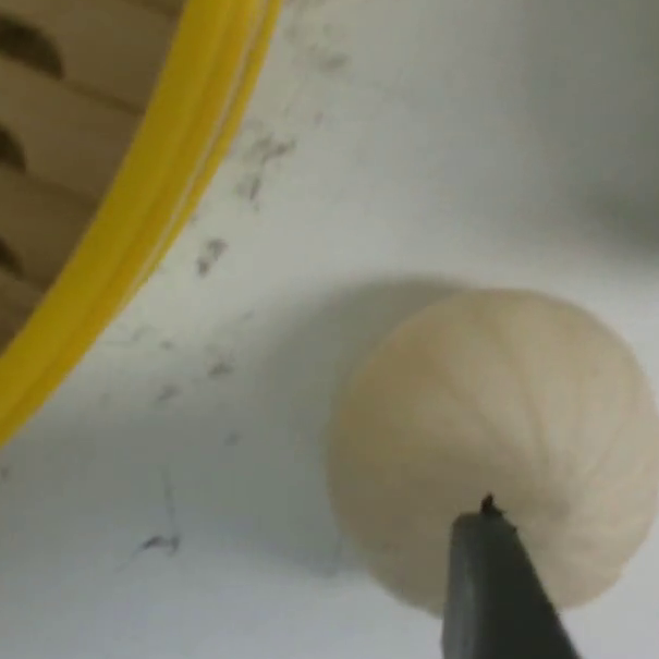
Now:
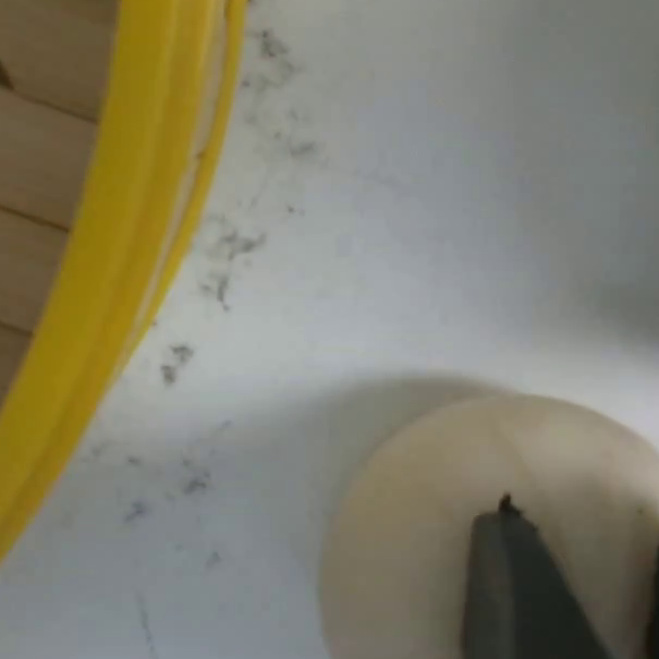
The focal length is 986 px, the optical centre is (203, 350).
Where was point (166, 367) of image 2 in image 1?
[200, 260]
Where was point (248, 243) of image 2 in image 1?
[281, 147]
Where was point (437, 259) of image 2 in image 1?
[440, 170]
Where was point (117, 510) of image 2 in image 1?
[155, 388]
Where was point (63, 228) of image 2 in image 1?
[137, 111]
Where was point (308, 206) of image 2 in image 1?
[332, 120]
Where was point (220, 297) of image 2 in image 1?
[252, 198]
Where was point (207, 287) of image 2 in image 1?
[241, 188]
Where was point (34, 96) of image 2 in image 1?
out of view
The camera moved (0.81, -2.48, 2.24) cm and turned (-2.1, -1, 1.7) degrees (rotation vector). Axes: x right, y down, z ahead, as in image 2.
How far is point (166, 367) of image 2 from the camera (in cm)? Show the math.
In image 1: (200, 260)
Lens distortion: small
With the camera's turn undone = (200, 260) rotated by (2.1, 1, -1.7) degrees = (214, 223)
Shift in y = 223 - 367 = -144 px
Pixels from centre = 223 - 350 = -127 px
Depth = (focal length * move down - pixels from centre * move ahead) / shift = (986 * (-2.48) - (-127) * 2.24) / (-144) = (-2445.28 - (-284.48)) / (-144) = -2160.8 / (-144) = 15.0 cm
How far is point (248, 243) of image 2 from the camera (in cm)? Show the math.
In image 1: (281, 147)
Lens distortion: small
With the camera's turn undone = (281, 147) rotated by (2.1, 1, -1.7) degrees = (292, 106)
Shift in y = 106 - 243 = -137 px
Pixels from centre = 106 - 350 = -244 px
Depth = (focal length * move down - pixels from centre * move ahead) / shift = (986 * (-2.48) - (-244) * 2.24) / (-137) = (-2445.28 - (-546.56)) / (-137) = -1898.72 / (-137) = 13.9 cm
